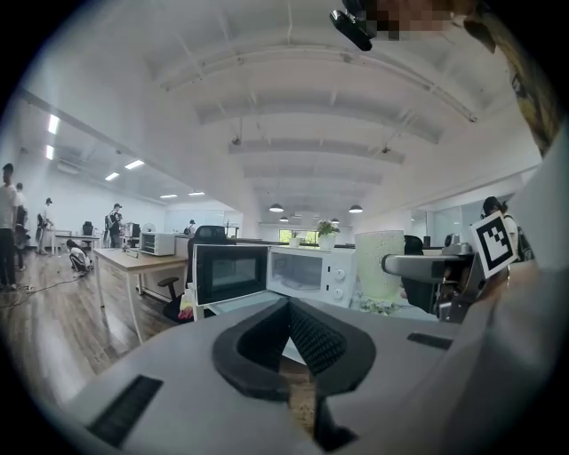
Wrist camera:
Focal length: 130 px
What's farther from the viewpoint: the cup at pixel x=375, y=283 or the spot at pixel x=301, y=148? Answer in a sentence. Of the cup at pixel x=375, y=283 and the spot at pixel x=301, y=148, the one sitting further away is the spot at pixel x=301, y=148.
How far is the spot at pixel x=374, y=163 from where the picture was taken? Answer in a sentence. The spot at pixel x=374, y=163 lies at roughly 11.4 ft from the camera.
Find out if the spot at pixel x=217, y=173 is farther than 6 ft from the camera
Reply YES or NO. YES
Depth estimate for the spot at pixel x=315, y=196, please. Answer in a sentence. Looking through the camera, the spot at pixel x=315, y=196 is about 19.0 ft away.
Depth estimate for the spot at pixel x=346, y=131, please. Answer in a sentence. From where the picture was taken, the spot at pixel x=346, y=131 is about 8.7 ft away.
